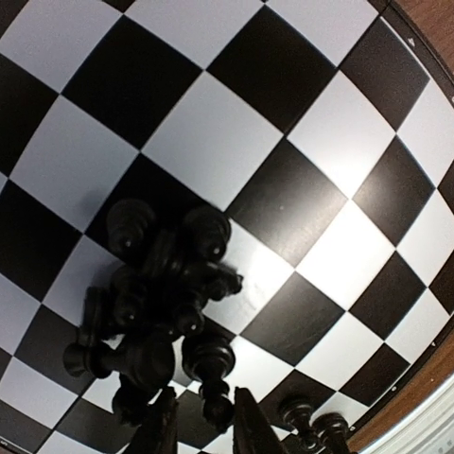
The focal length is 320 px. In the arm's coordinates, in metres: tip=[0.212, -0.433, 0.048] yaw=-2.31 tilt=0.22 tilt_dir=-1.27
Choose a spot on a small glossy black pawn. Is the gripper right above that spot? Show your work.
Small glossy black pawn: at (208, 357)
Where the gripper would land: (207, 401)
Gap right in the image ≈ 0.002 m
Gap up in the image ≈ 0.008 m
Image right, in the arm's axes = (cos(yaw), sin(yaw)) = (cos(-2.31), sin(-2.31)) = (-0.674, -0.739)
Image up, in the arm's axes = (-sin(yaw), cos(yaw)) = (0.739, -0.674)
Move = gap right × image right + gap up × image up = 0.002 × (-0.674, -0.739) + 0.008 × (0.739, -0.674) = (0.005, -0.007) m
New position = tip + move = (0.212, -0.433) + (0.005, -0.007) = (0.217, -0.440) m
Length of the move = √(0.005² + (-0.007)²) = 0.009 m
Lined up (within 0.02 m)? 0.009 < 0.02, so yes
